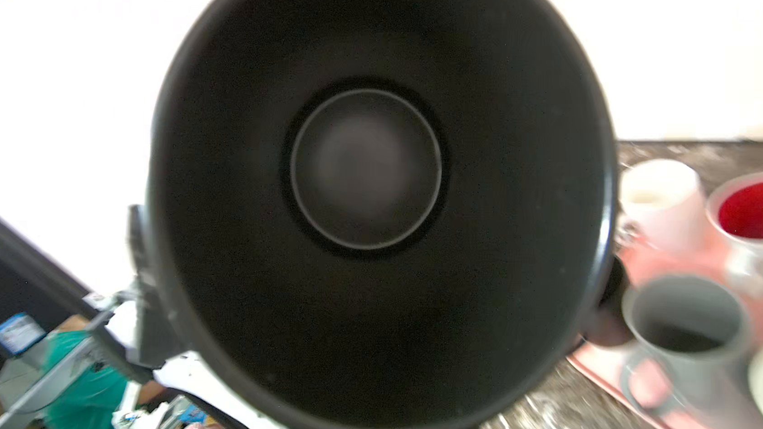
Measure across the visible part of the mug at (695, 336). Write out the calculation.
True size ~ 11.9 cm
Edges: (693, 416), (698, 277)
Size in pixels = sqrt((698 - 693)**2 + (416 - 277)**2) = 139 px
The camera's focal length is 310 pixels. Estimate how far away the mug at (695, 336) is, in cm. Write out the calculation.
Depth = focal length * true size / size in pixels = 310 * 11.9 / 139 = 26.5 cm
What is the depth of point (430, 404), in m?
0.06
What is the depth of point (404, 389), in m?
0.07
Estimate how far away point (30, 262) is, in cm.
55.6
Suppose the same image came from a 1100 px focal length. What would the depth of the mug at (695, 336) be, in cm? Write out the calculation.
Depth = focal length * true size / size in pixels = 1100 * 11.9 / 139 = 94.2 cm
